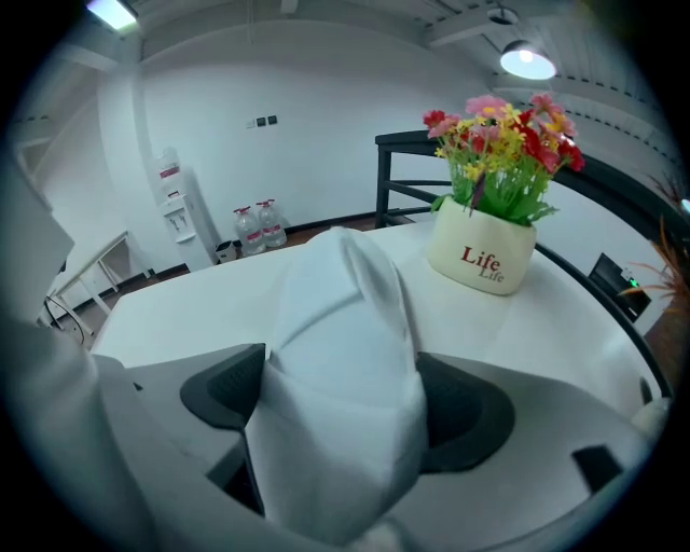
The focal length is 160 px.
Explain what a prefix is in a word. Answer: A prefix is a group of letters added to the start of a word to change its meaning.
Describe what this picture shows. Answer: A gripper holds a white cloth over a white table with a pot of colourful artificial-looking flowers, in a white-walled room with a water dispenser and large water bottles in the background.
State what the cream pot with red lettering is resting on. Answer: The white table
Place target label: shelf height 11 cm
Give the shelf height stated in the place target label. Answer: 11 cm
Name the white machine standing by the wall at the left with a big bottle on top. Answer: A water dispenser
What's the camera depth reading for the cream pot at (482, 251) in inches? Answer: 5.6 inches.
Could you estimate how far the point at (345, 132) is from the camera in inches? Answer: 64.4 inches.
